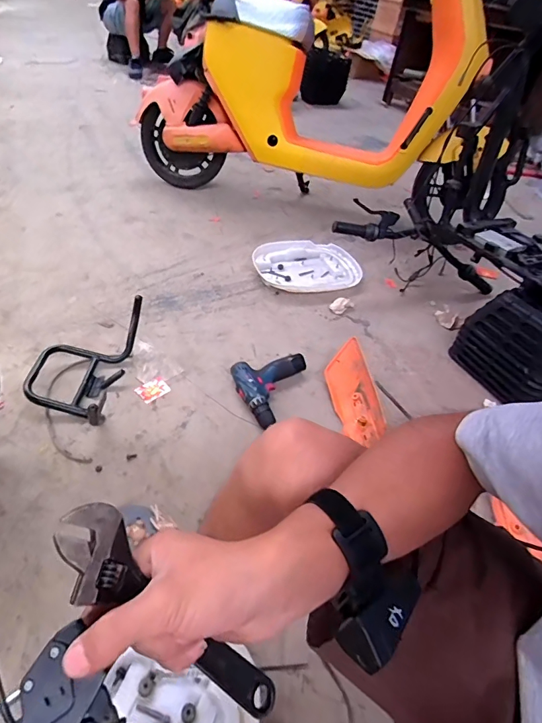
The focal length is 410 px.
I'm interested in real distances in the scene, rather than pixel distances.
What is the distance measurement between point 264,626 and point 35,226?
1468mm

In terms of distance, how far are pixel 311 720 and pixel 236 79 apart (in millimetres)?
1651

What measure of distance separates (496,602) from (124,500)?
24.60 inches

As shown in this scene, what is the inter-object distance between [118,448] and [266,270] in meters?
0.74

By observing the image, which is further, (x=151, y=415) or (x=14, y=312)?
(x=14, y=312)

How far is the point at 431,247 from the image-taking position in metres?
1.32

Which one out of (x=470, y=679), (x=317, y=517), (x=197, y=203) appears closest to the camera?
(x=317, y=517)

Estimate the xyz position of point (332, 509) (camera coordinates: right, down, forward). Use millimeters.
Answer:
(44, 107, 313)

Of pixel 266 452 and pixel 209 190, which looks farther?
pixel 209 190

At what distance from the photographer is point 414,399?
3.397 feet

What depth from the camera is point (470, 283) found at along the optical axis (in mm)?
1420

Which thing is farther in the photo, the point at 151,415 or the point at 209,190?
the point at 209,190

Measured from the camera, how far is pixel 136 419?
0.89 m

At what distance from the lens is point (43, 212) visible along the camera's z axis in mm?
1411

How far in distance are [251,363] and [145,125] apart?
119.9 centimetres

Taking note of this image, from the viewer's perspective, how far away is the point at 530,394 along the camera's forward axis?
3.307 feet

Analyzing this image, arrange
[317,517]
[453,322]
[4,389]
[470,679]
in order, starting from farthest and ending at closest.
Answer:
[453,322] > [4,389] > [470,679] > [317,517]

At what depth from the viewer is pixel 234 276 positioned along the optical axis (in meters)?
1.30

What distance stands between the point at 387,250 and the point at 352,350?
2.500ft

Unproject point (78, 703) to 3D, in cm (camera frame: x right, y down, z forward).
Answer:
(-10.5, 18.5, 23.4)

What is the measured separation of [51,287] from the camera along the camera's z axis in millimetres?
1145

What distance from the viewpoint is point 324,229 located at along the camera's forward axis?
1.66 meters

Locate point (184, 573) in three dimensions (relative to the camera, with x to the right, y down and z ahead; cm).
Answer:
(-5.3, 12.8, 25.8)
